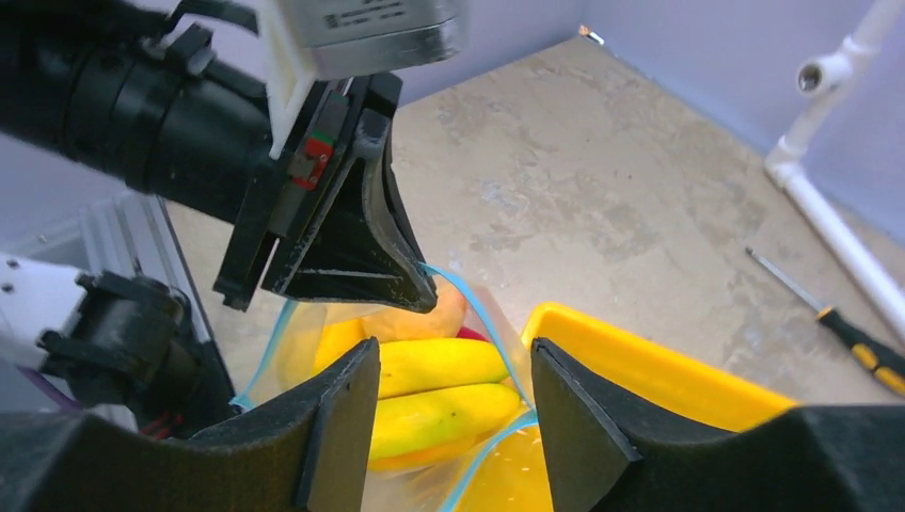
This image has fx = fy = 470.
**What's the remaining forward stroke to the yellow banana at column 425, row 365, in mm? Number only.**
81

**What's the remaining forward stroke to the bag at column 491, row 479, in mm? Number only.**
53

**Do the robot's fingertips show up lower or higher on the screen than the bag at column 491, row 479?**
higher

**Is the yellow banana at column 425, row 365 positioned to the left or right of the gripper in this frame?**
left

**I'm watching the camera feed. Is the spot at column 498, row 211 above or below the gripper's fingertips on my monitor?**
above

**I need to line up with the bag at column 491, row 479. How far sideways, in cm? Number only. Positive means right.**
+2.8

